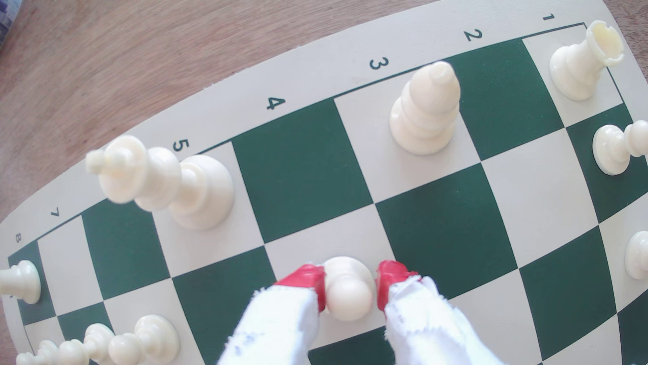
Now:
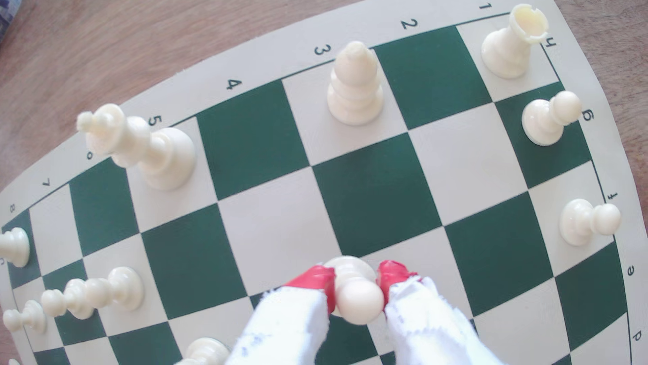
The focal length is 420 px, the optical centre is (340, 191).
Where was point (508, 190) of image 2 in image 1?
[579, 226]
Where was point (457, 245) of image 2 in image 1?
[530, 288]
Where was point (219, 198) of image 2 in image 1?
[266, 240]
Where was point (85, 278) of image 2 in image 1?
[108, 324]
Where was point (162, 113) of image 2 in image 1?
[189, 137]
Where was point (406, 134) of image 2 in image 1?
[479, 165]
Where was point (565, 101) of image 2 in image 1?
[641, 131]
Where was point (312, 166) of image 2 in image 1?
[375, 204]
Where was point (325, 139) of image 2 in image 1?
[389, 171]
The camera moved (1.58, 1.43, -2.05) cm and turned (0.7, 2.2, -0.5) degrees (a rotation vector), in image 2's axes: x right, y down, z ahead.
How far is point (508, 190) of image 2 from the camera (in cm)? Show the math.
Match in image 1: (579, 226)
Lens distortion: too large to triangulate
Depth ~ 14.6 cm
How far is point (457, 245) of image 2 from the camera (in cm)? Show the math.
Match in image 1: (530, 288)
Lens distortion: too large to triangulate
Depth ~ 14.5 cm
